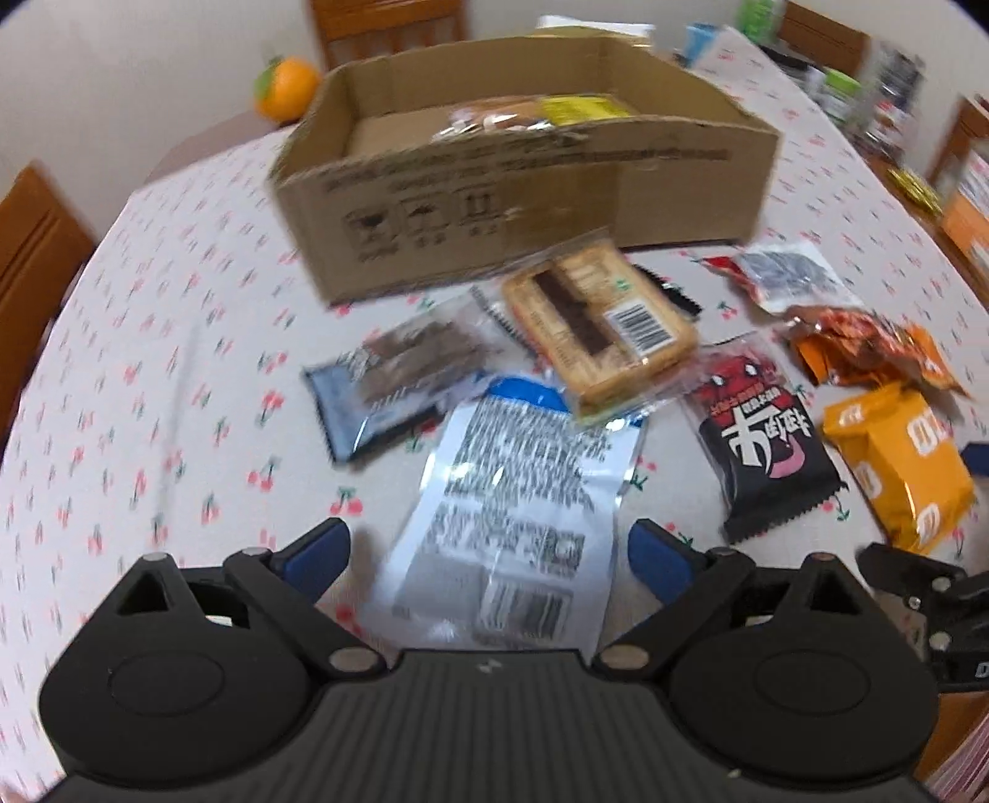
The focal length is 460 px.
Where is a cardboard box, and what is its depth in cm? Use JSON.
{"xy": [526, 204], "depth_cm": 19.4}
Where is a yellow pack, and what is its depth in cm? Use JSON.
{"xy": [581, 109], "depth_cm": 27.9}
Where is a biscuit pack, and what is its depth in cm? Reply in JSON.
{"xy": [594, 322], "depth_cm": 17.3}
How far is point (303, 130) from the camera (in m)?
0.204
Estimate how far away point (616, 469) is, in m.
0.162
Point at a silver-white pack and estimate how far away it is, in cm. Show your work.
Location: (520, 495)
Opposite edges: (415, 504), (615, 552)
Apparent size = √((615 − 415)² + (552 − 504)²) = 206 px
Real size ≈ 7.4 cm
Distance from the camera = focal length × real size / apparent size = 460 × 7.4 / 206 = 16.5 cm
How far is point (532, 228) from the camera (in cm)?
20.5
